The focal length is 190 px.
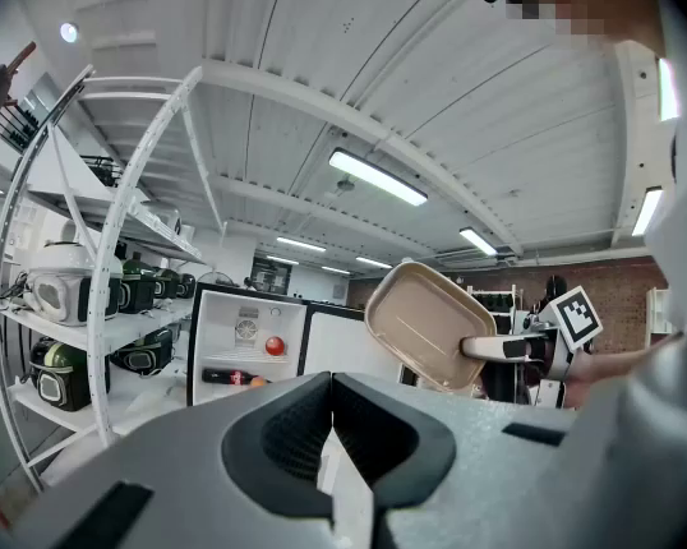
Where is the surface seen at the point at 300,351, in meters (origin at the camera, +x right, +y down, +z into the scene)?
(-0.158, 0.291, 0.679)

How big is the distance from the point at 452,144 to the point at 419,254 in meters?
3.10

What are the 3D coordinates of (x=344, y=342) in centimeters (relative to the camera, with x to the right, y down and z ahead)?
(0.4, 21.8, 59.4)

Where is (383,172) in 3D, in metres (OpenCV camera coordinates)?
(0.397, -0.978, 1.740)

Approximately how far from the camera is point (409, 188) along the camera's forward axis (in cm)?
189.6

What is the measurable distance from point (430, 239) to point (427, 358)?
419.8 cm

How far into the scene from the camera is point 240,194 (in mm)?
2777

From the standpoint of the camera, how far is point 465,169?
6.084 ft

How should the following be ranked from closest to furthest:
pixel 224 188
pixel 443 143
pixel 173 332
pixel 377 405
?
pixel 377 405 < pixel 173 332 < pixel 443 143 < pixel 224 188

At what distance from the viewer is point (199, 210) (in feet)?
4.57

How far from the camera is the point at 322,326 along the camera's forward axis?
25.45 inches

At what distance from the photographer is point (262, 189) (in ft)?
9.31

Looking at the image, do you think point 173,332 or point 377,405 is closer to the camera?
point 377,405

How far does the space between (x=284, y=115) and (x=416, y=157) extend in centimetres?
134.6

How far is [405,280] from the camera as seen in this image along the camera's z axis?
257 millimetres

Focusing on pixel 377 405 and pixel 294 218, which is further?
pixel 294 218

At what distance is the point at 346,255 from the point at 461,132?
3561mm

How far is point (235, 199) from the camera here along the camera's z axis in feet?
10.60

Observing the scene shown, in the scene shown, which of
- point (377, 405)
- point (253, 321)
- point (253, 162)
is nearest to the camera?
point (377, 405)

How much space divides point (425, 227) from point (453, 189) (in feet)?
5.08

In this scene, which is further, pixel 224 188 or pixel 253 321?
pixel 224 188

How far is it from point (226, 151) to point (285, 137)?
2.881ft

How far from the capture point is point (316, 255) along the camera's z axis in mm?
4742
